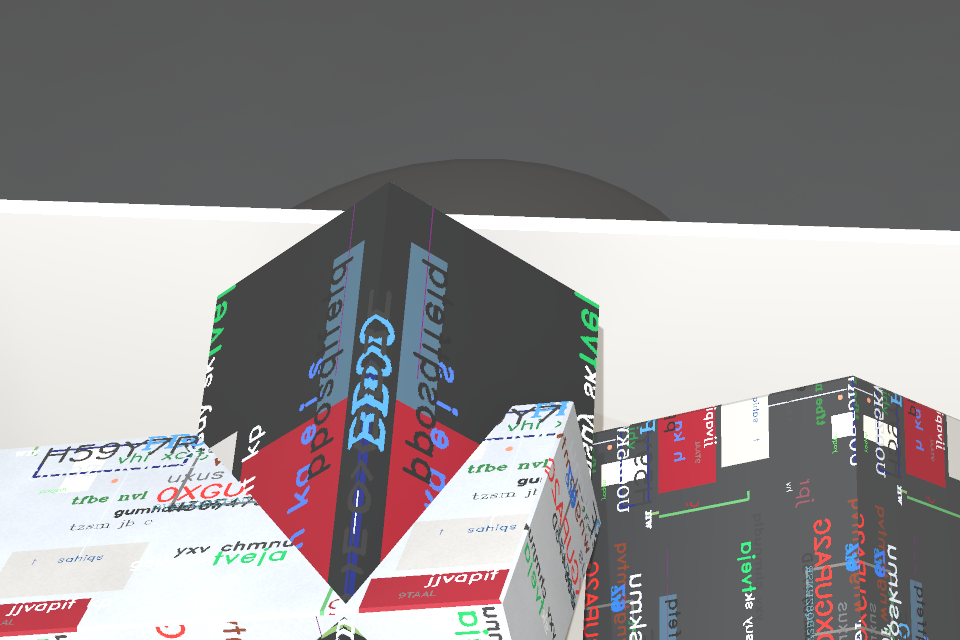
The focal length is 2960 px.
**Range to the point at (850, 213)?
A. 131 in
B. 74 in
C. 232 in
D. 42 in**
D. 42 in

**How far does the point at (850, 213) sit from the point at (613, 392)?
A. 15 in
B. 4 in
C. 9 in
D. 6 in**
C. 9 in

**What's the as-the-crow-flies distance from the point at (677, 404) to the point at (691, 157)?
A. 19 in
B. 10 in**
B. 10 in

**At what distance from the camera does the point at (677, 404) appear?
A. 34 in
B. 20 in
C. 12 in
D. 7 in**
A. 34 in

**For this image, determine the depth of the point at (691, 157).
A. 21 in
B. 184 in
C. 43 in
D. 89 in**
C. 43 in

